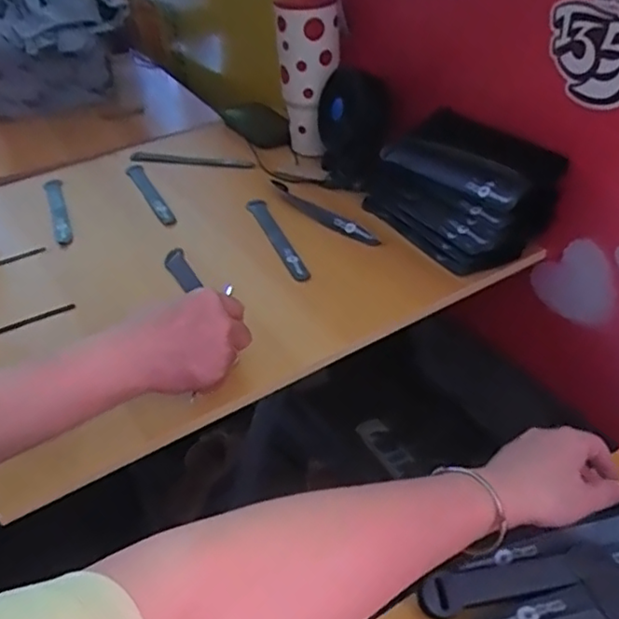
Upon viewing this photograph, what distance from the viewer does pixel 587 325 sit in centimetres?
73.1

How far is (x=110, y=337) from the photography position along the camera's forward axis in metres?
0.49

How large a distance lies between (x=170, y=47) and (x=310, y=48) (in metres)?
1.16

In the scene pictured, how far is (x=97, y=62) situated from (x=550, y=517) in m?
1.62

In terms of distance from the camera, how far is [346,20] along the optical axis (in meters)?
1.00

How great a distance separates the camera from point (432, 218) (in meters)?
0.75

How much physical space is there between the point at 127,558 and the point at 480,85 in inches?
29.23

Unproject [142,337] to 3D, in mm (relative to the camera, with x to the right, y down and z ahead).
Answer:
(-130, 21, 494)

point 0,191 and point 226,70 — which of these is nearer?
point 0,191

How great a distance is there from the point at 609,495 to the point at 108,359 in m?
0.38

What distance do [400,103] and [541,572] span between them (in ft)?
2.19

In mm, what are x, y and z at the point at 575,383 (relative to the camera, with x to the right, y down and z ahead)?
(321, 89, 766)

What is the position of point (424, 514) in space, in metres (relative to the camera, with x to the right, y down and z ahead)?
(0.065, 0.116, 0.360)

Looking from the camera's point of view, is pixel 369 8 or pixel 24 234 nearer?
pixel 369 8

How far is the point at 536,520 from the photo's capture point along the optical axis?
40.6 cm

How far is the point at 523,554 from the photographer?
0.44m

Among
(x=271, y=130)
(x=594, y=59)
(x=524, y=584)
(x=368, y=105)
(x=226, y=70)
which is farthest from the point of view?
(x=226, y=70)

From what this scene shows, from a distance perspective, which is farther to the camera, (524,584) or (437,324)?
(437,324)

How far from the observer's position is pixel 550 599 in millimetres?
414

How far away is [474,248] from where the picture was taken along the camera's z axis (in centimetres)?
69.1

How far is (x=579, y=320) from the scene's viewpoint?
73.3 centimetres

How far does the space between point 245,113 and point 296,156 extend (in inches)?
6.64

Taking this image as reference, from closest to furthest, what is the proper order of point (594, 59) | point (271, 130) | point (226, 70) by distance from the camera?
1. point (594, 59)
2. point (271, 130)
3. point (226, 70)
